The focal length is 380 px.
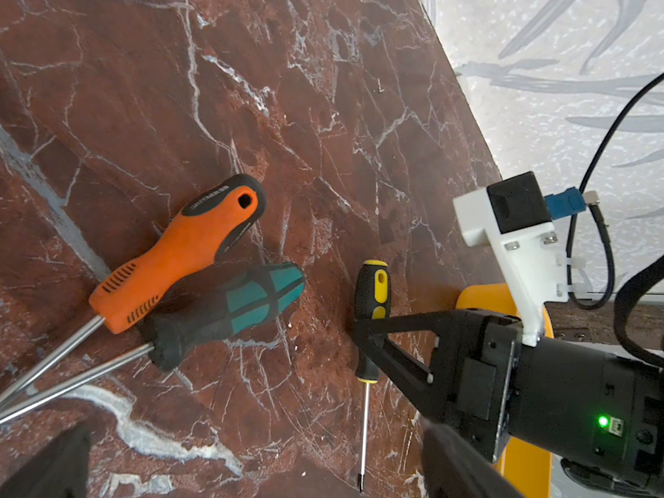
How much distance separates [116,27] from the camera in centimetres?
16.0

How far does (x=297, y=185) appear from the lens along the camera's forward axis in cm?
26.3

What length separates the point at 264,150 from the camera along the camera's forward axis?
23.8 cm

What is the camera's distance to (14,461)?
123 millimetres

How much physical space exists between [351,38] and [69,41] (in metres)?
0.241

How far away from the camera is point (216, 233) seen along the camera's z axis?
170 mm

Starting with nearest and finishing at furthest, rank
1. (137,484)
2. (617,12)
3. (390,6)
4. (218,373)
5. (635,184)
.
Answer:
(137,484) < (218,373) < (390,6) < (617,12) < (635,184)

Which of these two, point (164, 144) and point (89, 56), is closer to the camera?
point (89, 56)

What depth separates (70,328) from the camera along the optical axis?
14.1 centimetres

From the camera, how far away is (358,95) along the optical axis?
13.07 inches

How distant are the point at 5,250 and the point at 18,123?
0.048 metres

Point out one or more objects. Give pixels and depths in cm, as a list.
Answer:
- small black-and-yellow screwdriver [371, 295]: 28.7 cm
- orange-handled screwdriver [176, 255]: 16.0 cm
- teal-handled screwdriver [242, 307]: 18.3 cm

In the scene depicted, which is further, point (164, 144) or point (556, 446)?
point (556, 446)

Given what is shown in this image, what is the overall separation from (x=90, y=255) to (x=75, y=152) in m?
0.043

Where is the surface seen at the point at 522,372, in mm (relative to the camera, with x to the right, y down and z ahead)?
(98, 61, 231)

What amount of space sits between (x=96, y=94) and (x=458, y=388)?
0.236 meters

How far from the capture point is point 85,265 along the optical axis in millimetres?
146

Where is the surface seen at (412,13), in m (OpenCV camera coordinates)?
(0.083, -0.240, 0.428)
